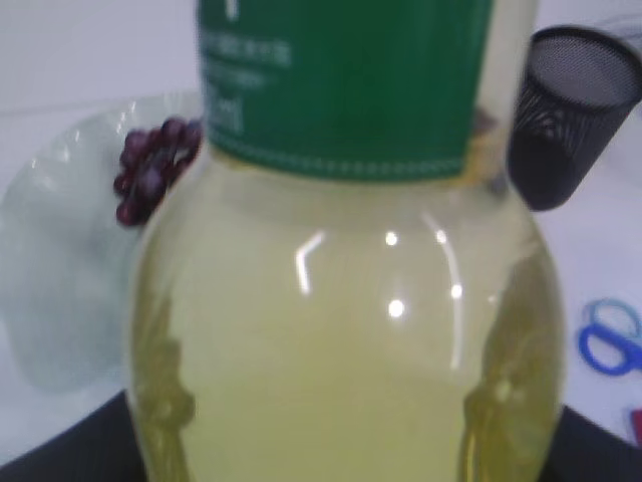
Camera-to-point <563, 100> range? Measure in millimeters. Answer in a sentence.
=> The z-distance from the camera to point <563, 100> is 315 millimeters.
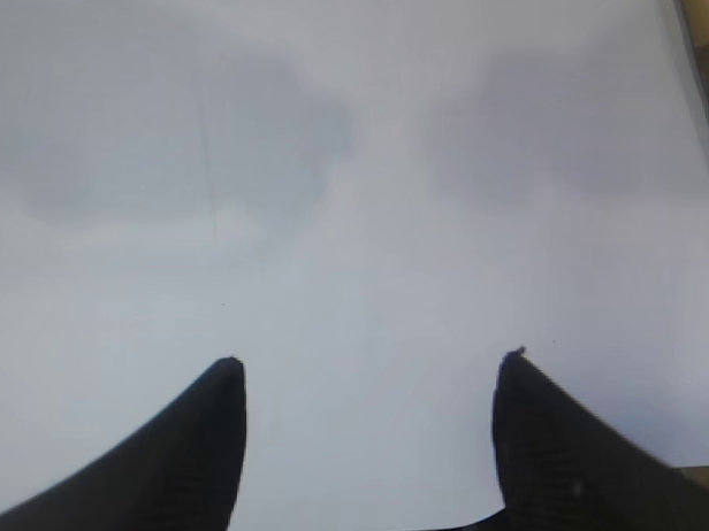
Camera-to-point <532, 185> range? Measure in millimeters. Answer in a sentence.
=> The z-distance from the camera to point <532, 185> is 232 millimeters.
